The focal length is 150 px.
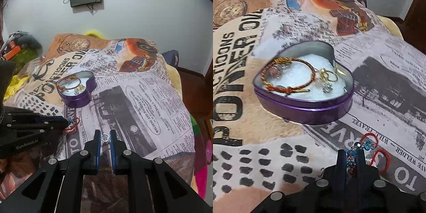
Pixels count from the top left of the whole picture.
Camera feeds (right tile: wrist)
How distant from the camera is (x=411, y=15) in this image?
4.739 ft

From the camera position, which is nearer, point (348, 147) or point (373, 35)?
point (348, 147)

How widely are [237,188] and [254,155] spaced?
36 mm

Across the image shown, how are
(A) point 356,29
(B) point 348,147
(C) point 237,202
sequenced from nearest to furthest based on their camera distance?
(C) point 237,202
(B) point 348,147
(A) point 356,29

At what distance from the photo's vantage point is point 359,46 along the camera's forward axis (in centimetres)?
22.0

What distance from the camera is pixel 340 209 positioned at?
62 millimetres

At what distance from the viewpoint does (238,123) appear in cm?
14.2

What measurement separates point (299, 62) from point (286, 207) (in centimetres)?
14.9

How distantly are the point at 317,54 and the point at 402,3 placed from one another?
2125 millimetres

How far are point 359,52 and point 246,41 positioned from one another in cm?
18.4

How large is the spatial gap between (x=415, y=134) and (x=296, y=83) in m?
0.134

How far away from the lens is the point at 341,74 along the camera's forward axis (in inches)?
5.96

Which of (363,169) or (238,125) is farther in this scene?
(238,125)

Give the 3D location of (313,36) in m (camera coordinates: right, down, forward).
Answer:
(-0.015, -0.116, 0.231)

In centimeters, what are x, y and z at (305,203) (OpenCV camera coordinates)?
(-0.9, 4.6, 6.1)

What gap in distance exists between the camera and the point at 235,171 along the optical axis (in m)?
0.103

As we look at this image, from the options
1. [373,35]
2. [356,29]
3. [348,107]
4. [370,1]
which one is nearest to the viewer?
[348,107]

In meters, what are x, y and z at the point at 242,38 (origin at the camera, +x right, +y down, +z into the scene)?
(-0.138, -0.115, 0.211)

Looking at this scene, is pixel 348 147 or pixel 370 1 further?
pixel 370 1

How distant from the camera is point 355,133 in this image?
0.442ft

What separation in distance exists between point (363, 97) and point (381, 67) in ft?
0.207

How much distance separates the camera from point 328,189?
0.073m

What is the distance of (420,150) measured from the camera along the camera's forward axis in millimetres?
118
